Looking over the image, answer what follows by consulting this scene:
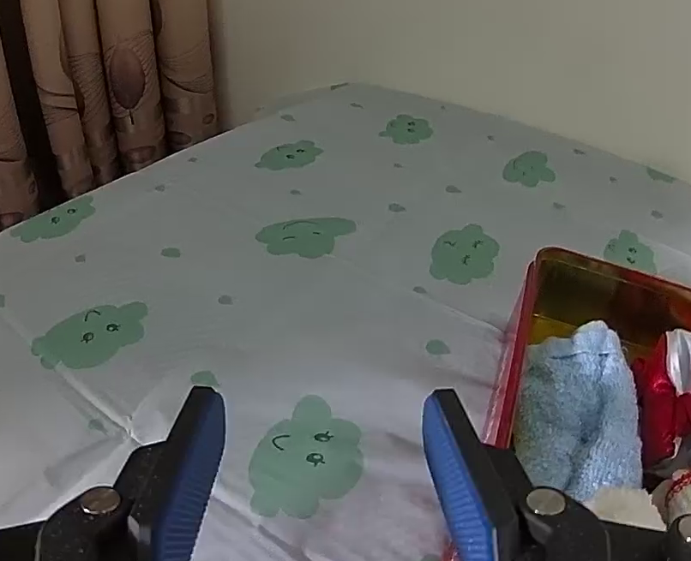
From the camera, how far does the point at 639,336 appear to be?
26.4cm

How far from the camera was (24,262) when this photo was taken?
0.291m

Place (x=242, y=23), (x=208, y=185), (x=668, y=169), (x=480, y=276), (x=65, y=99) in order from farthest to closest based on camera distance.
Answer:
(x=242, y=23), (x=65, y=99), (x=668, y=169), (x=208, y=185), (x=480, y=276)

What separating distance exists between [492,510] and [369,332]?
0.204 meters

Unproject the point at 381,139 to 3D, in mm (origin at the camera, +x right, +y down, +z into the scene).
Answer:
(33, -130, 474)

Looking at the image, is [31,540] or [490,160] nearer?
[31,540]

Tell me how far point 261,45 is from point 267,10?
0.055 metres

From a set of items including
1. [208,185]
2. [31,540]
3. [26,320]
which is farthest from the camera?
[208,185]

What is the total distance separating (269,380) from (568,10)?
0.435m

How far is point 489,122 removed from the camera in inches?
20.35

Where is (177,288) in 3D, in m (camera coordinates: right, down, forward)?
(-0.096, 0.005, 0.291)

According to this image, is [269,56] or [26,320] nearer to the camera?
[26,320]

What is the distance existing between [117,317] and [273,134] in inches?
10.37

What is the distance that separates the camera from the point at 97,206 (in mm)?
349

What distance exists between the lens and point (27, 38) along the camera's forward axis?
0.504 metres

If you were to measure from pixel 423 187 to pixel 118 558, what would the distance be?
14.59 inches

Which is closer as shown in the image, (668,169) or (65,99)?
(668,169)

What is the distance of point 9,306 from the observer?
260 millimetres

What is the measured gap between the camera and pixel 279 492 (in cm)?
19.4

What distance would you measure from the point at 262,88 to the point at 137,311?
0.527m

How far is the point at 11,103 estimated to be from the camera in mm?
524

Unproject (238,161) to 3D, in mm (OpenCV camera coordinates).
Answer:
(-88, -98, 423)

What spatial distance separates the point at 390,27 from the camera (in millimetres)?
550
